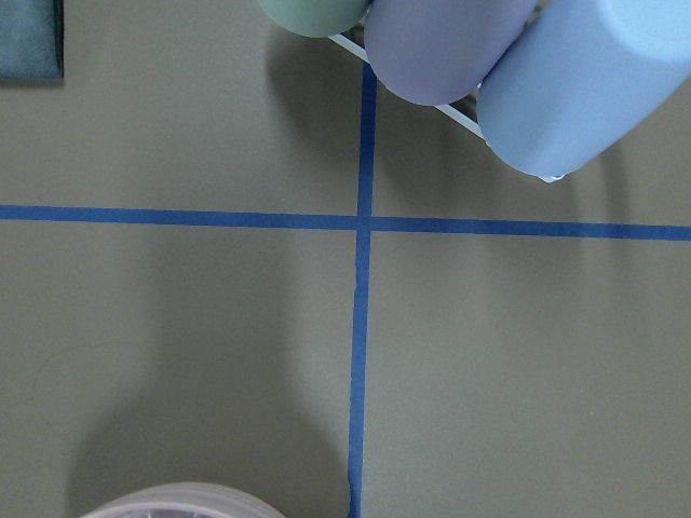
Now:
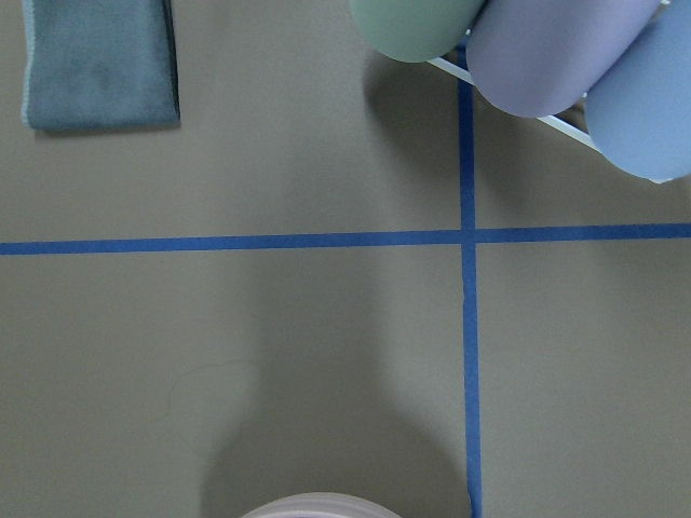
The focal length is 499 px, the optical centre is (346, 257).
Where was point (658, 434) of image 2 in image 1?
[533, 426]
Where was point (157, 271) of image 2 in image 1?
[28, 241]
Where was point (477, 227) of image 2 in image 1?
[373, 214]
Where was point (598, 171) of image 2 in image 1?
[493, 166]
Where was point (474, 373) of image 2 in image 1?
[361, 363]
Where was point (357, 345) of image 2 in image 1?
[244, 330]
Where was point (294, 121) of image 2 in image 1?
[189, 90]
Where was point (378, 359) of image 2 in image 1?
[265, 345]
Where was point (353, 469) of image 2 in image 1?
[233, 459]
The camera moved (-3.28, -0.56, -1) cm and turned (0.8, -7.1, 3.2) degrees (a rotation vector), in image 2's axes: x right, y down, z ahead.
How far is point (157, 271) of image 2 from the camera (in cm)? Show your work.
Same point in image 1: (28, 241)
Lens distortion: small
Corrected for the turn = (28, 241) rotated by (-0.8, 7.1, -3.2) degrees = (109, 264)
Shift in x = 109 - 157 = -48 px
Pixels from centre = 109 - 346 = -237 px
Depth = (focal length × move right - pixels from centre × move ahead) / shift = (499 × (-3.28) - (-237) × (-1)) / (-48) = (-1636.72 - 237) / (-48) = -1873.72 / (-48) = 39.0 cm
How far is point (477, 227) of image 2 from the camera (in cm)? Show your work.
Same point in image 1: (373, 214)
Lens distortion: small
Corrected for the turn = (373, 214) rotated by (-0.8, 7.1, -3.2) degrees = (433, 217)
Shift in x = 433 - 477 = -44 px
Pixels from centre = 433 - 346 = 87 px
Depth = (focal length × move right - pixels from centre × move ahead) / shift = (499 × (-3.28) - 87 × (-1)) / (-44) = (-1636.72 - (-87)) / (-44) = -1549.72 / (-44) = 35.2 cm
